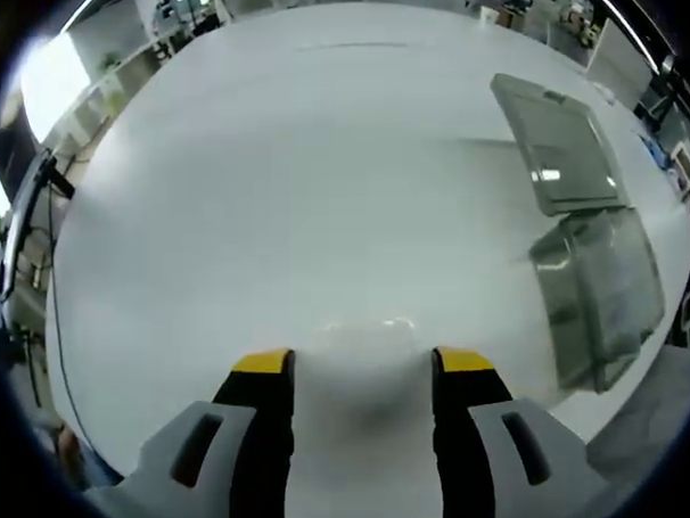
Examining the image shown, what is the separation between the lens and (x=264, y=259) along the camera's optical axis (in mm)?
151

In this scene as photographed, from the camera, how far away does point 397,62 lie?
250 millimetres

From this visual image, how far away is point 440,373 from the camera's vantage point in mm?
79

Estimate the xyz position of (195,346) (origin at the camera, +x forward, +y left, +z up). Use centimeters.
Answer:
(13.1, 10.0, -5.9)

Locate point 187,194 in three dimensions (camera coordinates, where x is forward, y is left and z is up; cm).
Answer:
(17.8, 14.2, 5.5)

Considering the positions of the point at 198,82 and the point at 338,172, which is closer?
the point at 338,172

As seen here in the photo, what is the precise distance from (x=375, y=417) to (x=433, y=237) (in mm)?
117

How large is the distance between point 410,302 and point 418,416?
0.226ft

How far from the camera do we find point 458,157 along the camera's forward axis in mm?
176

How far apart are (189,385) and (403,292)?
6.10 inches

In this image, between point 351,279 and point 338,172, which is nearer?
point 351,279

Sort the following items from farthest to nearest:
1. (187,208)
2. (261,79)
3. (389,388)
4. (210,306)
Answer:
1. (261,79)
2. (187,208)
3. (210,306)
4. (389,388)

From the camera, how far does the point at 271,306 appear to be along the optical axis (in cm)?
14.0

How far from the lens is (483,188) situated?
0.535ft

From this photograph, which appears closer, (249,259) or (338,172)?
(249,259)

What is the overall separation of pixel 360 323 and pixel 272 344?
0.053 meters

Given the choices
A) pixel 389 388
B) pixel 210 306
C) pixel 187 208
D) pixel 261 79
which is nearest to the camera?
pixel 389 388

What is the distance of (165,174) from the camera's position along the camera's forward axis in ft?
0.628

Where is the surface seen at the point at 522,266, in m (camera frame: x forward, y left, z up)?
(0.138, -0.124, -0.007)

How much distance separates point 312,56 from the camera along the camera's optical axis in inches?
10.51

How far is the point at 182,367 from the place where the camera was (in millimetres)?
126

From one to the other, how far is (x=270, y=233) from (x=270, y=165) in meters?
0.064

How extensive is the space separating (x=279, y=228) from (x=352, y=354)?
0.306 feet
